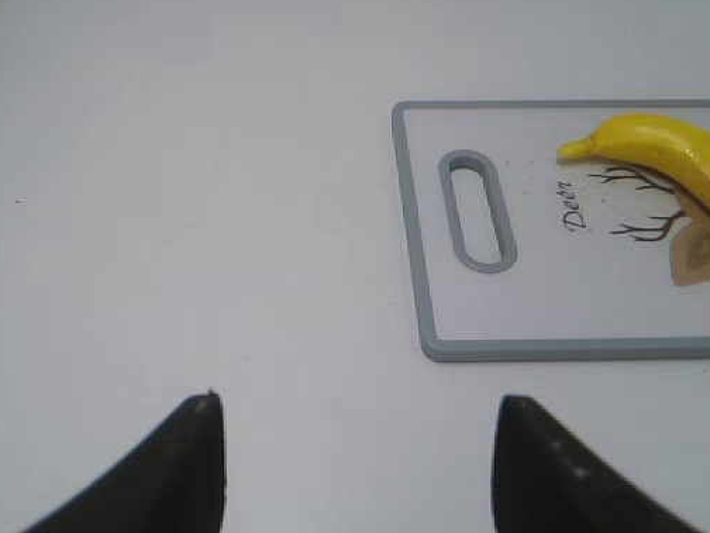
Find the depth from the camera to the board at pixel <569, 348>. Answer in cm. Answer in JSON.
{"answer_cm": 39.8}
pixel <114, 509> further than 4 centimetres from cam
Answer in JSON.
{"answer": true}
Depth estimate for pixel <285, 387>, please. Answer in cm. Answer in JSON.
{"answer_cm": 38.3}
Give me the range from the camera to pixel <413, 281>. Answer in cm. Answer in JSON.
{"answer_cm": 42.9}
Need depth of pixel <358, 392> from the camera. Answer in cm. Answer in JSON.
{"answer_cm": 38.2}
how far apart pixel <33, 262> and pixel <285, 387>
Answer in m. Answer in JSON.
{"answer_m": 0.183}
